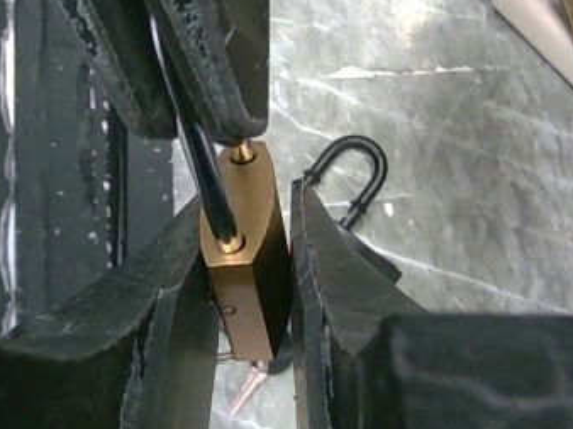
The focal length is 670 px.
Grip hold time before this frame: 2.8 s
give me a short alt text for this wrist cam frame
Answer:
A brass-coloured padlock held between black gripper fingers above a grey marbled surface.
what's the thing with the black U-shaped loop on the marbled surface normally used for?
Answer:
Locking or securing things
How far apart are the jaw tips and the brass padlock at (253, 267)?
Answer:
about 43 millimetres
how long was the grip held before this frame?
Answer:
The grip was held for 2.8 s.
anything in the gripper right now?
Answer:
Yes, the black fingers are on a brass-coloured padlock.
